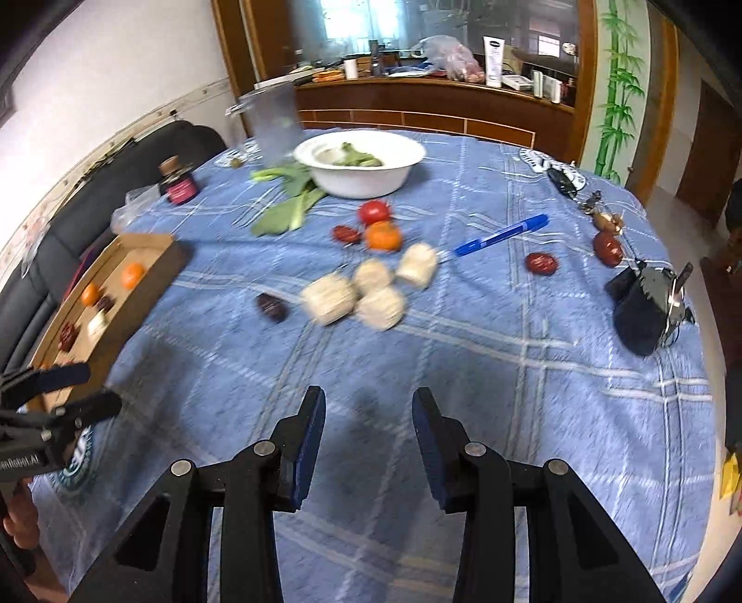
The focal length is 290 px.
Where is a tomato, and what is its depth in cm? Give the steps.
Position in the image: (373, 211)
Endpoints: (357, 217), (389, 207)
Size in pixels = √((389 - 357)² + (217 - 207)²) = 34 px
Real size ≈ 3.3 cm
Depth = focal length × real size / size in pixels = 290 × 3.3 / 34 = 28.1 cm
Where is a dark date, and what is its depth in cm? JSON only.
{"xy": [271, 305], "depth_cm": 21.2}
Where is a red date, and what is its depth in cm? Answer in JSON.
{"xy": [345, 234], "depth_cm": 25.9}
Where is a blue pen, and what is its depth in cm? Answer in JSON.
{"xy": [502, 234], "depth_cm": 25.0}
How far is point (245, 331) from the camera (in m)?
0.216
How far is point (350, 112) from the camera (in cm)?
78.9
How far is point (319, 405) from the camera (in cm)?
10.6
